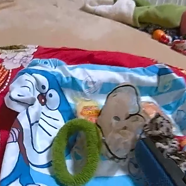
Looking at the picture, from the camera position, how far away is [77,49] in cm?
44.2

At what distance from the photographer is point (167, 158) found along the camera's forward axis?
9.3 centimetres

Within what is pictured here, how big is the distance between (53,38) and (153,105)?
1.234 ft

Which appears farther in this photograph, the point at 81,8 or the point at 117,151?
the point at 81,8

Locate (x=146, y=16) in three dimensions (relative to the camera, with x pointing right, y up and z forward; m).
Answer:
(0.271, 0.363, 0.821)

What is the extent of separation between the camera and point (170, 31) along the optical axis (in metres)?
0.789

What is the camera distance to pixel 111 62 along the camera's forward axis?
1.361 feet

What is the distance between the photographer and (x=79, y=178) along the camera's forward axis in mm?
196

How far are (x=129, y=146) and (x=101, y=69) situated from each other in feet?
0.524

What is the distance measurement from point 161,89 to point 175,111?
5.2 cm

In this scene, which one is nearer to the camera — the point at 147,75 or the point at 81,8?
the point at 147,75

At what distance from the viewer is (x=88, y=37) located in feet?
2.003

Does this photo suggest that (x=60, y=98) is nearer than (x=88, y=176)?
No

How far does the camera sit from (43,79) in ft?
0.933

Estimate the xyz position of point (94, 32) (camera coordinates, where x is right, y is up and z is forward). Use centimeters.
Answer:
(0.9, 22.3, 66.8)

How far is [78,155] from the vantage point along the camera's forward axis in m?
0.230

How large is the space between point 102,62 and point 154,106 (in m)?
0.165
